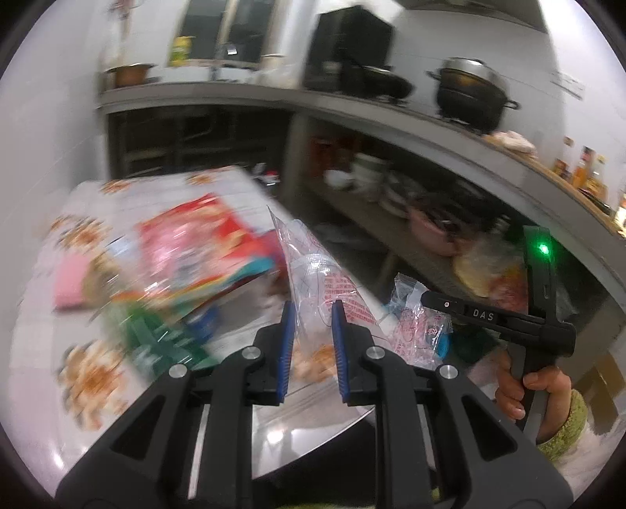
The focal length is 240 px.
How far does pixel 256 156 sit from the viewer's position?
152.9 cm

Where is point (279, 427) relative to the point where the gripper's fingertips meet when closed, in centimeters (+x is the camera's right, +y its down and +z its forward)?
(-3.3, 13.3, 4.9)

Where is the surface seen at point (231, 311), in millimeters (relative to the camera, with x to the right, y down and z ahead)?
(-105, 79, 286)

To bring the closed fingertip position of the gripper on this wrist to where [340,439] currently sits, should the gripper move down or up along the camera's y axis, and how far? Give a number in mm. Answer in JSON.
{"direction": "down", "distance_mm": 155}

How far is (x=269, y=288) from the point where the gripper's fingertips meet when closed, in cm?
21.4

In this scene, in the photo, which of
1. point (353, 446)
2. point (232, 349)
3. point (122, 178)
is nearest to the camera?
point (353, 446)

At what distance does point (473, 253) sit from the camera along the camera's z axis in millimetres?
620

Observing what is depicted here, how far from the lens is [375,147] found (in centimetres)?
130.4

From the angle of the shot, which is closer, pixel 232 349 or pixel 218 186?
pixel 232 349

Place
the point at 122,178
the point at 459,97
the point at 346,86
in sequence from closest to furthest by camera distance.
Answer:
1. the point at 459,97
2. the point at 346,86
3. the point at 122,178

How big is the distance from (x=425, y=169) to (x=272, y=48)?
1442 mm

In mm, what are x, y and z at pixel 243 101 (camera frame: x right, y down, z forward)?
(-349, -734, 994)

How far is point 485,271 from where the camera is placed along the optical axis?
577mm

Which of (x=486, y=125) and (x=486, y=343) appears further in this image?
(x=486, y=343)

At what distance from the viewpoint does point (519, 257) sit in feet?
1.608

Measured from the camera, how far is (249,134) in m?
1.395

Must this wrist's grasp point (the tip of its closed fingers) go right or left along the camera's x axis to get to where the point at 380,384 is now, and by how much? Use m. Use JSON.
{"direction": "right", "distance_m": 0.021}

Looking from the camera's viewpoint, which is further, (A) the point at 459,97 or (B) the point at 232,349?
(A) the point at 459,97

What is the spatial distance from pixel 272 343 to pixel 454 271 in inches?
30.22

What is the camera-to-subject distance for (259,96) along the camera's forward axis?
101.0 centimetres

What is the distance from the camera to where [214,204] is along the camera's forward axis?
32.4 cm

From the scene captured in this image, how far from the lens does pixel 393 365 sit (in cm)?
7.0

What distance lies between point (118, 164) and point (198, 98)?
669 millimetres

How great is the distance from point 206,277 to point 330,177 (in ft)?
2.955

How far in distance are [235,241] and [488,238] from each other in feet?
2.378

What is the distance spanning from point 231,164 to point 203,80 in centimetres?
65.2

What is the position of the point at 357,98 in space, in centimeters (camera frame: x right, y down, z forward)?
(14.7, -50.8, 69.0)
